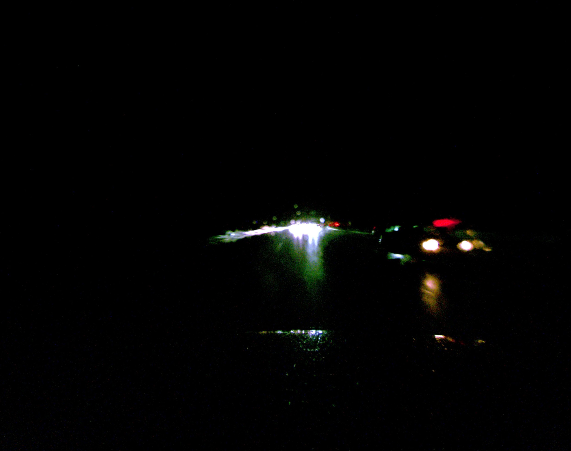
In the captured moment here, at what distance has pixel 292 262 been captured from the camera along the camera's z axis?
901cm

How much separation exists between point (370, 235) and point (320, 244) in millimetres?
5793

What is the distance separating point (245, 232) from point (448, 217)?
52.3 metres

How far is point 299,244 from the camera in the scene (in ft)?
58.0

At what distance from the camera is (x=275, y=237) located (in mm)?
27289

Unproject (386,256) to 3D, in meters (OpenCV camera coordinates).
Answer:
(4.68, 1.33, 9.39)

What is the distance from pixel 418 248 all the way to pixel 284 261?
5883mm

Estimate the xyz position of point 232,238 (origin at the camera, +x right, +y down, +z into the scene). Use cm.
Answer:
(-512, 99, 1896)

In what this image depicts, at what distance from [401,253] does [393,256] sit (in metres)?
0.39

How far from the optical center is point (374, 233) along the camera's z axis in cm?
1108

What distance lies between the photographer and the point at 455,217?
4923 cm

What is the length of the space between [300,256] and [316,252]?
1788 mm

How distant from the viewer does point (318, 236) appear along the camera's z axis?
2755 cm

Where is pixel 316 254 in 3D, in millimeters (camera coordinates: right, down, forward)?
(1670, 1517, 11427)

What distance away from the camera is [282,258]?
33.8 feet

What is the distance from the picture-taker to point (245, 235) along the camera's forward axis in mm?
24348

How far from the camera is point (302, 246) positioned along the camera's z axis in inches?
609
